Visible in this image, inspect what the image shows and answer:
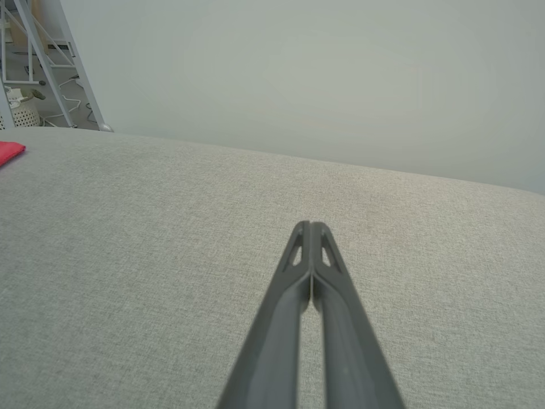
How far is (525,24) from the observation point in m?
0.396

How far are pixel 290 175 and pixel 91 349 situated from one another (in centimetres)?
29.1

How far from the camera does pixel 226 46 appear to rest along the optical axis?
1.915 feet

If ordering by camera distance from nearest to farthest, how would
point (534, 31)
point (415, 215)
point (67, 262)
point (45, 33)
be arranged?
point (67, 262) < point (415, 215) < point (534, 31) < point (45, 33)

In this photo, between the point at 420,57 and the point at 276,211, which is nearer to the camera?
the point at 276,211

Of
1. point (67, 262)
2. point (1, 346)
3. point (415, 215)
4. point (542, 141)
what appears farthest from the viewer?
point (542, 141)

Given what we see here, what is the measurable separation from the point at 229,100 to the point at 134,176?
351 mm

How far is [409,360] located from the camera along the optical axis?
197mm

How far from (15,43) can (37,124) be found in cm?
140.4

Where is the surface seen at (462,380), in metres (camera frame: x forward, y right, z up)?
(0.184, 0.136, -0.127)

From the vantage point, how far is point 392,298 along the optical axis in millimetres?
237

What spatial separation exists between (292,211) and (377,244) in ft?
0.343

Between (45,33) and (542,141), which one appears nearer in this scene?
(542,141)

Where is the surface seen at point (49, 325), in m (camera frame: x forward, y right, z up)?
(0.231, -0.176, -0.096)

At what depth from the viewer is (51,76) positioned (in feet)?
4.264

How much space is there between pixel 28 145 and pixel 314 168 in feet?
1.525

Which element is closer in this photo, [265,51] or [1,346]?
[1,346]

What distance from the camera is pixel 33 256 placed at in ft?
0.932

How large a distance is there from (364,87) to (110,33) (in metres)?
0.585

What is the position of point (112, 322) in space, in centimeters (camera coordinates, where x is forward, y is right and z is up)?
(23.1, -12.6, -9.4)

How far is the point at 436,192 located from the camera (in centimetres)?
37.8

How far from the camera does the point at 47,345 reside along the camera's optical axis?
22.0 cm

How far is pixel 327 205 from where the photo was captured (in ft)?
1.127
